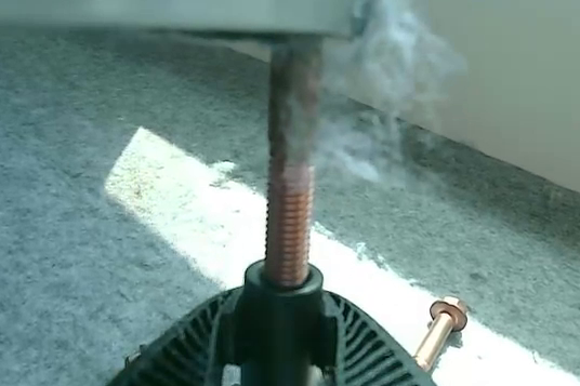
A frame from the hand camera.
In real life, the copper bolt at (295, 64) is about 5.0 centimeters long.
